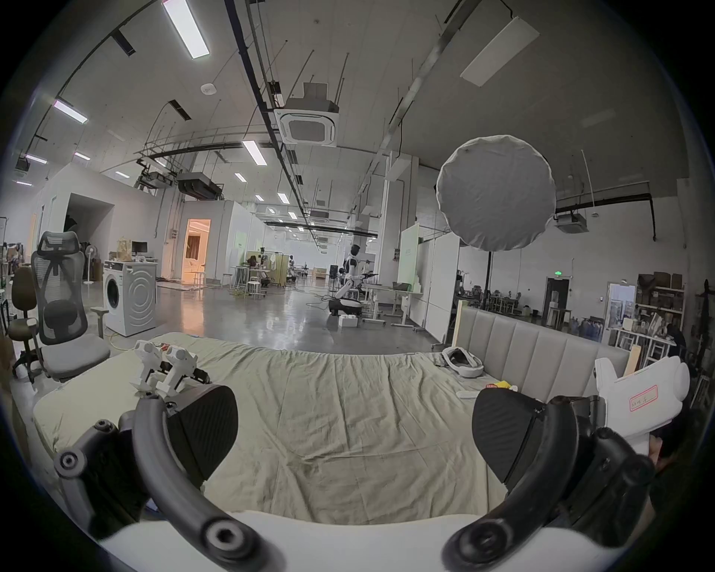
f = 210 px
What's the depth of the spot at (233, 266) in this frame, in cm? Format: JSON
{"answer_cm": 647.0}
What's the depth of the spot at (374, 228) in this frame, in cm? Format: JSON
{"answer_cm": 761.2}
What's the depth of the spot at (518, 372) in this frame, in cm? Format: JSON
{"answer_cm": 79.7}
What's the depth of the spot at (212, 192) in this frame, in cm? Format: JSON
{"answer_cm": 566.2}
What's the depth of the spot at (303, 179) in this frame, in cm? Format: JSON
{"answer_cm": 761.6}
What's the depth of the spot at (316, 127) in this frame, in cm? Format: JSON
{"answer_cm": 275.0}
